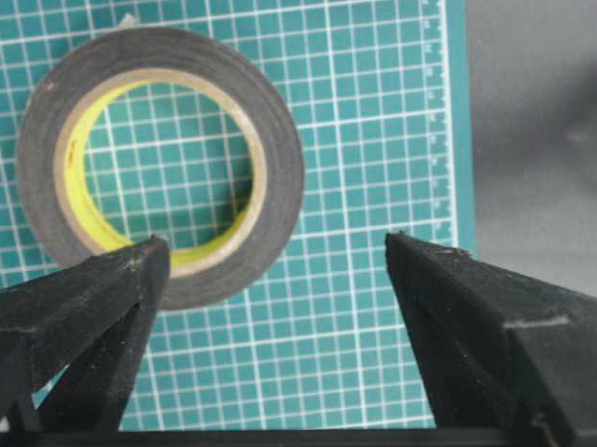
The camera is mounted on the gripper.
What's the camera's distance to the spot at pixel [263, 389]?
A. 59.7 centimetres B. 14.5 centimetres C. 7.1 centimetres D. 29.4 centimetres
D. 29.4 centimetres
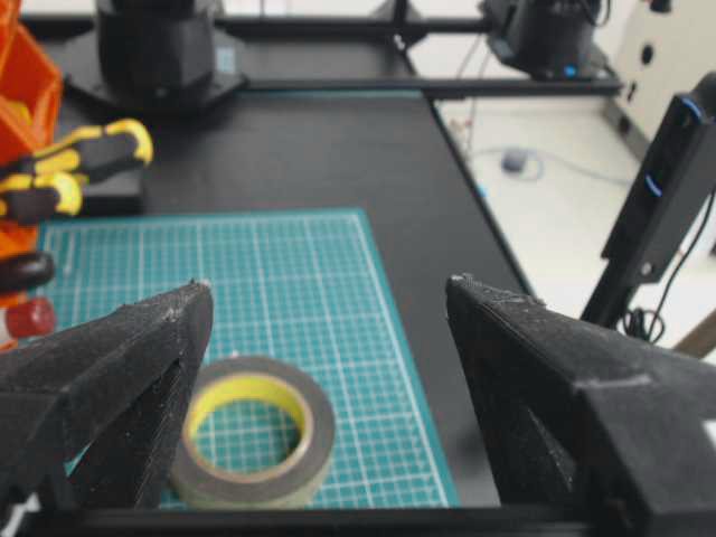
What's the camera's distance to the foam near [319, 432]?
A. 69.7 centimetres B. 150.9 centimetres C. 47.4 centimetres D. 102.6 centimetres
C. 47.4 centimetres
